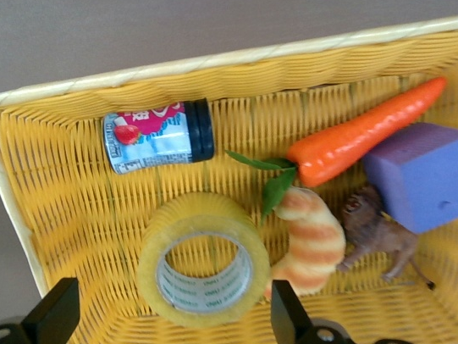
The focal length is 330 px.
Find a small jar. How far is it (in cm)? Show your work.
Pixel: (157, 135)
Endpoints: (104, 145), (212, 128)
Size in pixels = √((212 - 104)² + (145 - 128)²) = 109 px
Actual size ≈ 7.8 cm
Distance = focal length × actual size / size in pixels = 330 × 7.8 / 109 = 23.6 cm
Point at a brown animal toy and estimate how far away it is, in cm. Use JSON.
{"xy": [377, 230], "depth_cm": 28.8}
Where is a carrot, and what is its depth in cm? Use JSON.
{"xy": [367, 130], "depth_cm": 26.1}
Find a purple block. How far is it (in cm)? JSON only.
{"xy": [427, 176], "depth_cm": 24.3}
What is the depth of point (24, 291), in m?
0.34
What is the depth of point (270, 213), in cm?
31.3
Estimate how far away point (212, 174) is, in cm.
30.0
